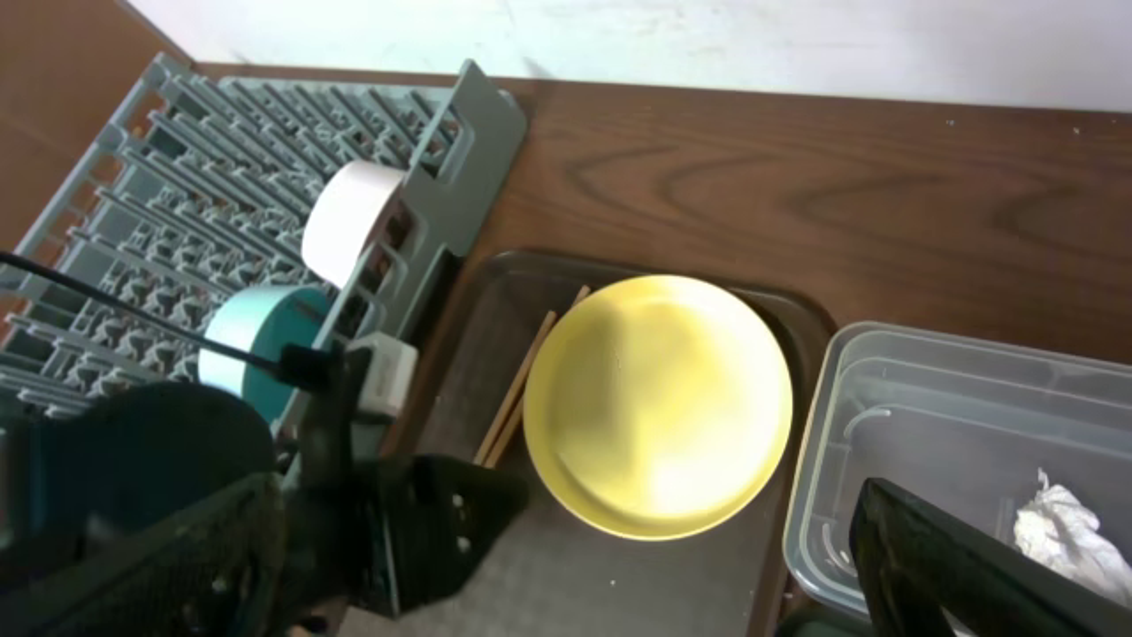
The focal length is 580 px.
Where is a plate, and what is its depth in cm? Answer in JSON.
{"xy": [658, 406], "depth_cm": 40.9}
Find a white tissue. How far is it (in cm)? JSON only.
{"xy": [1058, 540], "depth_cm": 29.2}
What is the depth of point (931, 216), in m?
0.399
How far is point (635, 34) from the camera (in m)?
0.489
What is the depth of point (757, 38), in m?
0.444
